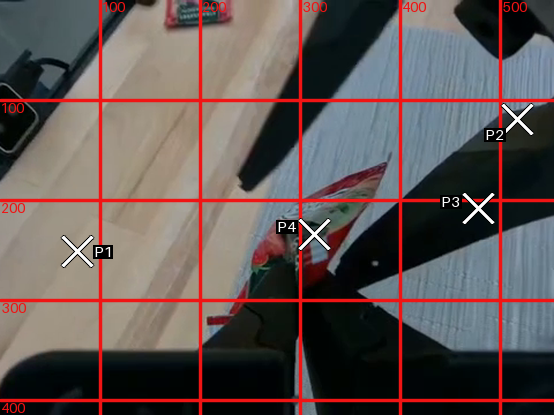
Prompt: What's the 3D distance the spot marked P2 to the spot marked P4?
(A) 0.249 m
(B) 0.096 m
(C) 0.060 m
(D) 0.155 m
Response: C

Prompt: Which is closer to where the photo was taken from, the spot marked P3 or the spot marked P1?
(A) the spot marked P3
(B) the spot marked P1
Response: A

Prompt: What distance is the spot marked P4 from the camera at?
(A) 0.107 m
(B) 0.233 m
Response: A

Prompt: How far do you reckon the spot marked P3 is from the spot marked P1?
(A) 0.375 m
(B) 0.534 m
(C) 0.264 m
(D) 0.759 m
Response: C

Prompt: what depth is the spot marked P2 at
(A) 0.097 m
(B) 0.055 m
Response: A

